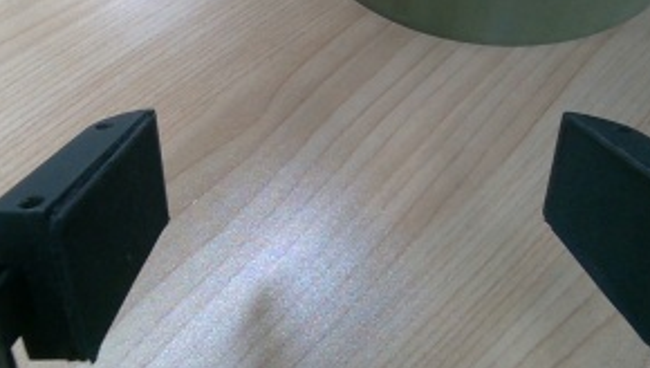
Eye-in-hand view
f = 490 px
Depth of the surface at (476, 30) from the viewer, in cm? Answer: The surface at (476, 30) sits about 16.8 cm away.
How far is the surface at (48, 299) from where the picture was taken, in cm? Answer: I'd estimate 7.0 cm.
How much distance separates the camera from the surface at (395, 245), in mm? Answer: Roughly 145 mm from the viewpoint.
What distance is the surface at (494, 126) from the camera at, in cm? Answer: Around 16.0 cm.
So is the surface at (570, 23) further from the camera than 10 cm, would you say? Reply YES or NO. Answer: YES.
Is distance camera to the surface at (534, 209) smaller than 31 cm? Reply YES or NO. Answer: YES.
